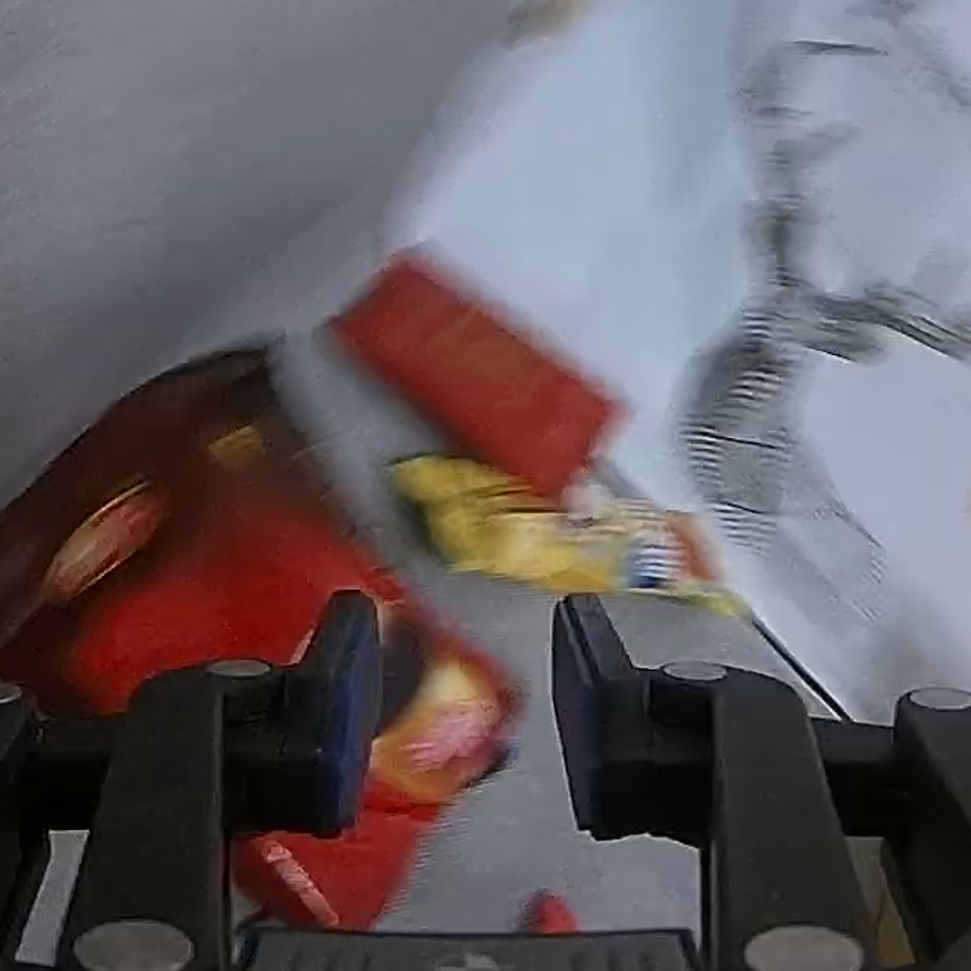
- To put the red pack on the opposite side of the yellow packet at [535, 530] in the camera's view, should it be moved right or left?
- Right.
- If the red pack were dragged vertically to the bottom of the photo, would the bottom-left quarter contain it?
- Yes.
